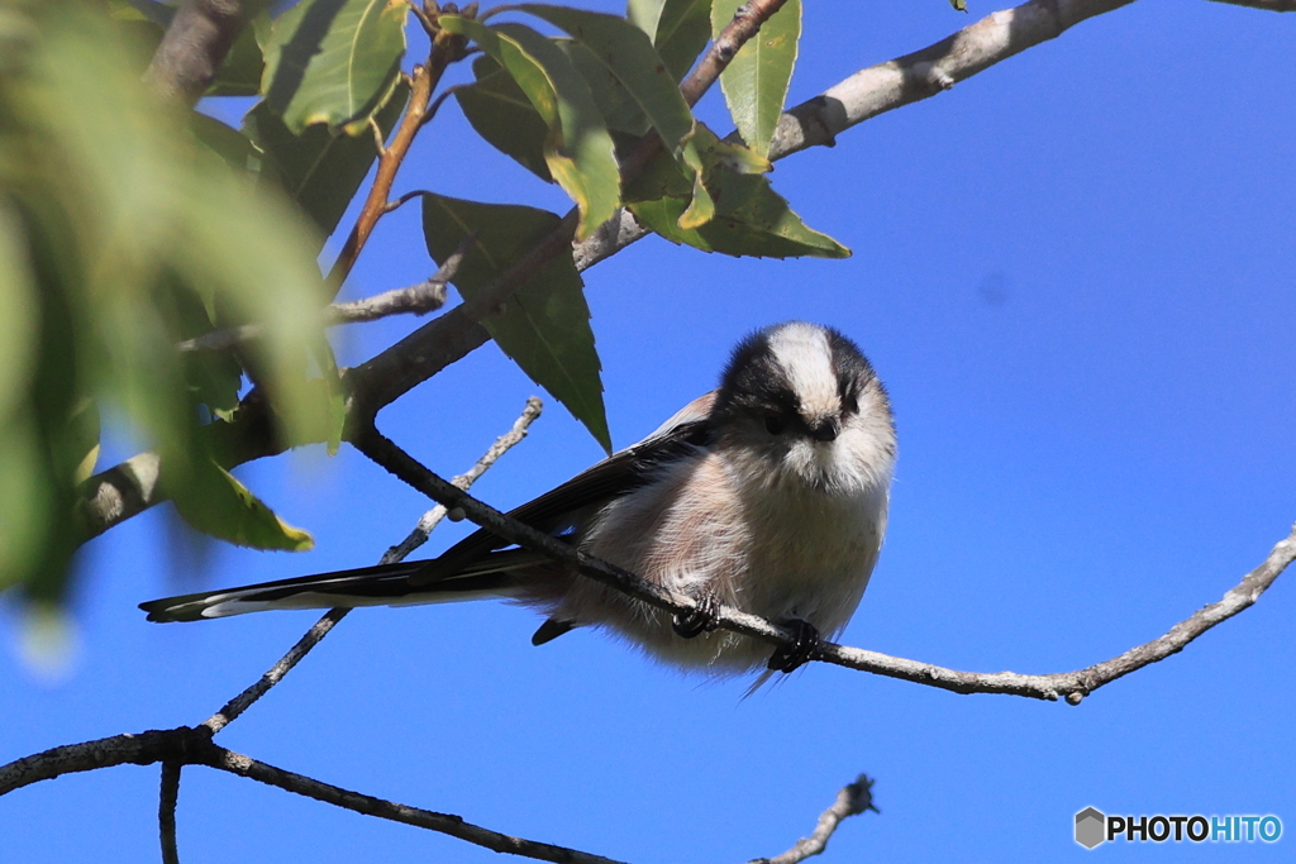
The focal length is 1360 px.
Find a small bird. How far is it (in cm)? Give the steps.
Pixel: (680, 519)
Opposite edges: (151, 616), (892, 456)
Apparent size = √((892 − 151)² + (616 − 456)²) = 758 px
Real size ≈ 11.7 cm
Depth = focal length × real size / apparent size = 1360 × 11.7 / 758 = 21.0 cm
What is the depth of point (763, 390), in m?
0.211
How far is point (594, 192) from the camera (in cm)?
11.9
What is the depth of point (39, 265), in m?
0.098
